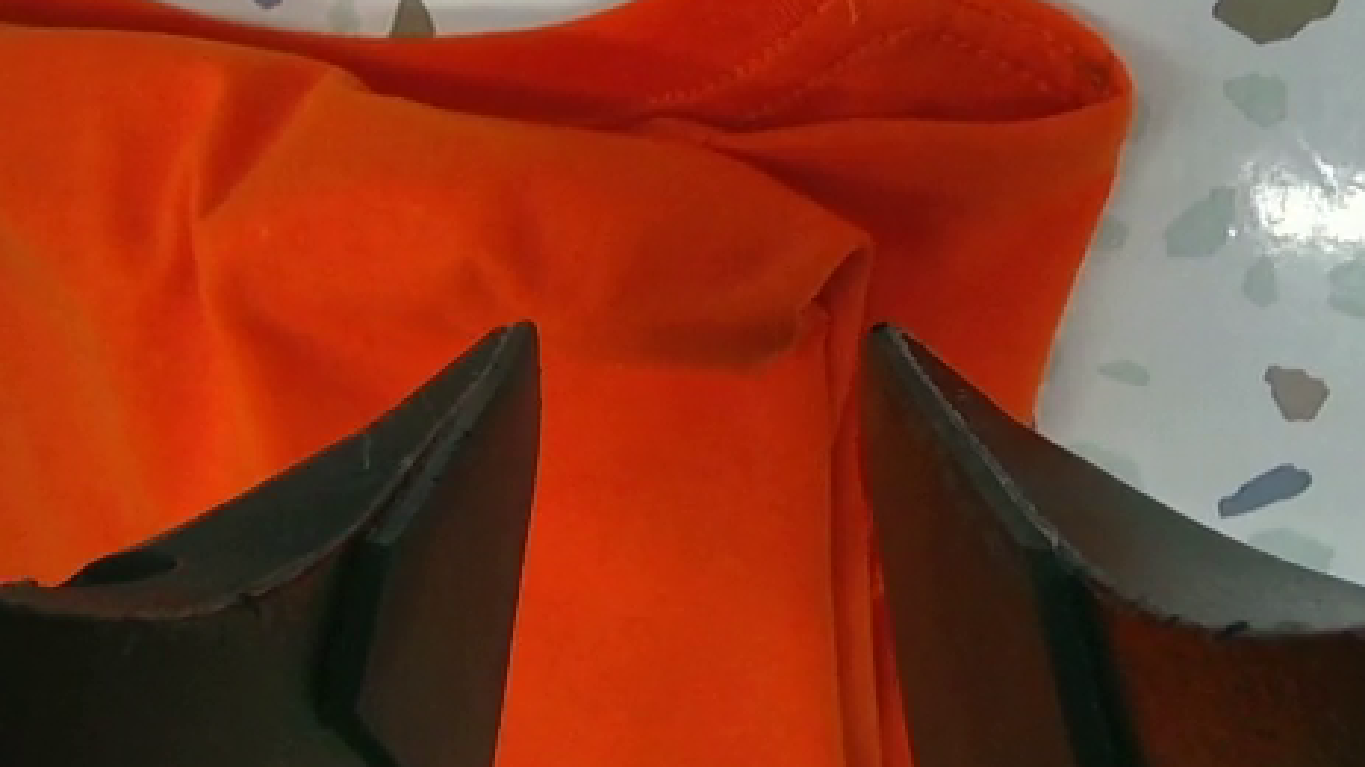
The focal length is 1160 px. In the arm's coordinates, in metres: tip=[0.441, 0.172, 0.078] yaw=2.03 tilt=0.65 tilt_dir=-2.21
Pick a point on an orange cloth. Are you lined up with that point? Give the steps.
Orange cloth: pixel (201, 240)
Going straight down, the gripper lands at: (755, 286)
Offset right in the picture ≈ -0.093 m
Offset up in the picture ≈ 0.000 m
Picture right, in the arm's axes = (cos(yaw), sin(yaw)) = (cos(2.03), sin(2.03)) = (-0.443, 0.896)
Picture up, in the arm's axes = (-sin(yaw), cos(yaw)) = (-0.896, -0.443)
Move = offset right · picture right + offset up · picture up = -0.093 · (-0.443, 0.896) + 0.000 · (-0.896, -0.443) = (0.041, -0.083) m
Target = tip + move = (0.441, 0.172) + (0.041, -0.083) = (0.482, 0.089) m
Length of the move = √(0.041² + (-0.083)²) = 0.093 m
Lined up (within 0.02 m)? 0.093 ≥ 0.02, so no
